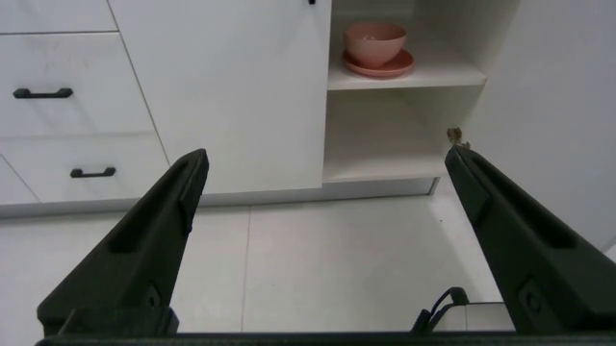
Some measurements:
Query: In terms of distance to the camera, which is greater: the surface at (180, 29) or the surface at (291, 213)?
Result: The surface at (291, 213)
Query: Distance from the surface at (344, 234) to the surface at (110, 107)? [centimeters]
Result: 63.5 centimetres
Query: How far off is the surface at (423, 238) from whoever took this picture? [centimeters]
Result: 87.0 centimetres
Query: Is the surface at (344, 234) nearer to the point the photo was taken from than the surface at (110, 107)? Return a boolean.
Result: False
